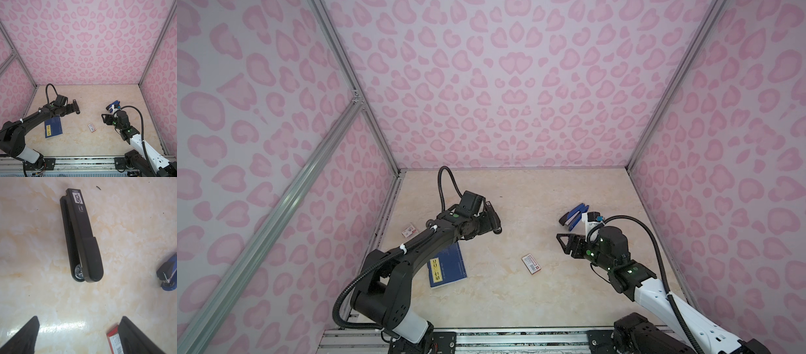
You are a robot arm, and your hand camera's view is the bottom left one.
how far away is the spot at pixel <19, 310> from the camera in this shot
Reply in plain English.
The distance between the lens and the spot at pixel <19, 310> is 0.152 m.

Are the camera and the worktop at pixel <9, 238> separated by more than 0.33 m? Reply YES or NO.
NO

is the spot at pixel <120, 333> nearer to camera compared to the black stapler at pixel <81, 238>
Reply YES or NO.
YES

